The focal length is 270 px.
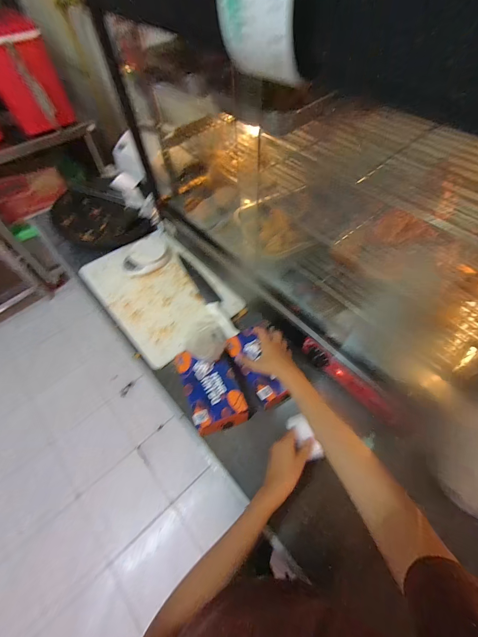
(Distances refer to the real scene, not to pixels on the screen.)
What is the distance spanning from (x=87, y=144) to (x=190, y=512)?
1.91 metres

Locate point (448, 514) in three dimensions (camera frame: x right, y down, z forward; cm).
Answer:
(49.7, 46.4, 63.8)

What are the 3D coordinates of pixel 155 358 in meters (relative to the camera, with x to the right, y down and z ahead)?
(-0.209, 0.099, 0.674)

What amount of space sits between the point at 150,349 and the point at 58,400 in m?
1.22

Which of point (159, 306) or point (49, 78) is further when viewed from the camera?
point (49, 78)

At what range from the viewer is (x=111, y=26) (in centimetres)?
53.5

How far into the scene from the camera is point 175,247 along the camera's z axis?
0.88m

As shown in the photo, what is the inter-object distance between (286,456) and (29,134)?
1.77m

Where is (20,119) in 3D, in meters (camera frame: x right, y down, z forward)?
(-1.002, -0.911, 1.234)

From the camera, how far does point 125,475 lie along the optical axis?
1.26 meters

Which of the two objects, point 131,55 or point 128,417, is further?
point 128,417

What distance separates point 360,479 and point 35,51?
73.49 inches

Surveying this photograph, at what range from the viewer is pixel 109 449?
4.360 ft

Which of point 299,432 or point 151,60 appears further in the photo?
point 151,60

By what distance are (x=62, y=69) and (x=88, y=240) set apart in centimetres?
109.8

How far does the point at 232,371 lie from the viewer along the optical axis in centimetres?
61.6

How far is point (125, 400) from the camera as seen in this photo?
4.724 ft

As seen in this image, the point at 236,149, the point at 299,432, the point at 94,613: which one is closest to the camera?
the point at 299,432

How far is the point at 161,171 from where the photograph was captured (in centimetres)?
76.3

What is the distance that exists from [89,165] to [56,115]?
259 mm

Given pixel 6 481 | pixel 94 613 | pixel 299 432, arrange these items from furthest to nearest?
1. pixel 6 481
2. pixel 94 613
3. pixel 299 432

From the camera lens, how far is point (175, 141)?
2.544 ft

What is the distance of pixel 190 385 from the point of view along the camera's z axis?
0.59 meters
